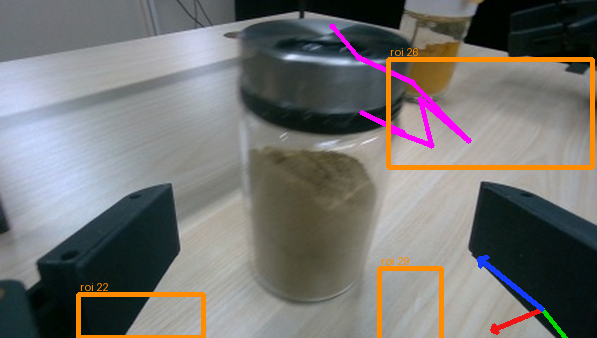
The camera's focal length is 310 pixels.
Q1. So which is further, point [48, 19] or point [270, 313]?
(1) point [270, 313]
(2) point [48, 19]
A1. 2

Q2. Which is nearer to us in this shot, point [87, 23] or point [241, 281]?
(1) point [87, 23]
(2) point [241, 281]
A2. 2

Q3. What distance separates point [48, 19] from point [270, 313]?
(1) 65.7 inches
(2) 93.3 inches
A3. 1

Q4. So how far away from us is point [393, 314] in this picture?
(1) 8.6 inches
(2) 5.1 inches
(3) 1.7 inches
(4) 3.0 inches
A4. 2

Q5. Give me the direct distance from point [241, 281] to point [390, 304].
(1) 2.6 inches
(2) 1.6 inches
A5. 1

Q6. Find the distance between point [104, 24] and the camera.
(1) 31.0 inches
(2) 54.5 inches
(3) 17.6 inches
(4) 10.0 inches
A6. 2

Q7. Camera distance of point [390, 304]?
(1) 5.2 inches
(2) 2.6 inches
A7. 1

